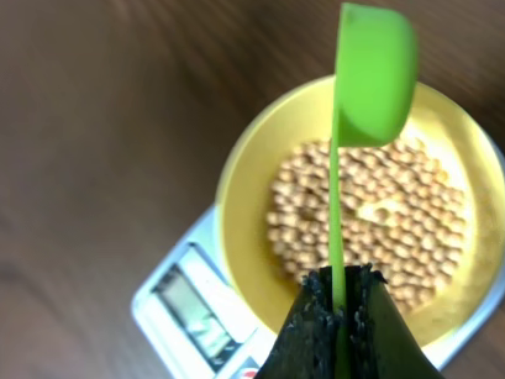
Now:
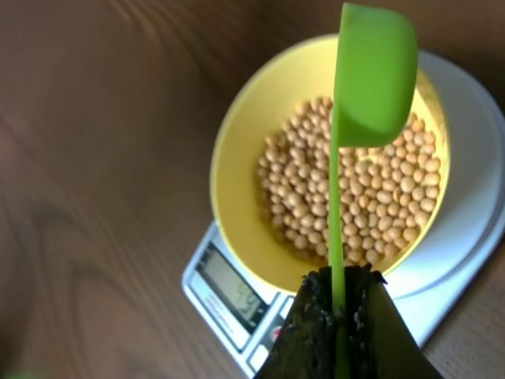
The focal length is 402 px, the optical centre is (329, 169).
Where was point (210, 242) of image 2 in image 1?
[174, 263]
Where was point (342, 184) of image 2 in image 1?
[356, 226]
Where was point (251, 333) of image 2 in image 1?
[215, 372]
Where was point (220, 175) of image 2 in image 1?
[219, 203]
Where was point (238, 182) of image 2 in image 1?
[237, 211]
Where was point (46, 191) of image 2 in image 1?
out of view
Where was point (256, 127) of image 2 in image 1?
[263, 152]
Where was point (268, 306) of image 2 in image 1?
[240, 344]
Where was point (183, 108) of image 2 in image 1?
[152, 101]
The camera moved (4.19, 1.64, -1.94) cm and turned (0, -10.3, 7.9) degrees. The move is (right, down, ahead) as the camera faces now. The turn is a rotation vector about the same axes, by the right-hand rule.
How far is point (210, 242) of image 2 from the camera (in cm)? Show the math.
Match in image 1: (174, 263)
Lens distortion: small
Corrected for the turn = (174, 263) rotated by (0, 10.3, -7.9) degrees = (266, 273)
Parallax in x = 266 - 210 = 56 px
Pixels from centre = 266 - 329 = -63 px
Depth = (focal length * move right - pixels from centre * move ahead) / parallax = (402 * 4.19 - (-63) * (-1.94)) / 56 = (1684.38 - 122.22) / 56 = 1562.16 / 56 = 27.9 cm
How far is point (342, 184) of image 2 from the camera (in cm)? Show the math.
Match in image 1: (356, 226)
Lens distortion: small
Corrected for the turn = (356, 226) rotated by (0, 10.3, -7.9) degrees = (438, 218)
Parallax in x = 438 - 342 = 96 px
Pixels from centre = 438 - 329 = 109 px
Depth = (focal length * move right - pixels from centre * move ahead) / parallax = (402 * 4.19 - 109 * (-1.94)) / 96 = (1684.38 - (-211.46)) / 96 = 1895.84 / 96 = 19.7 cm
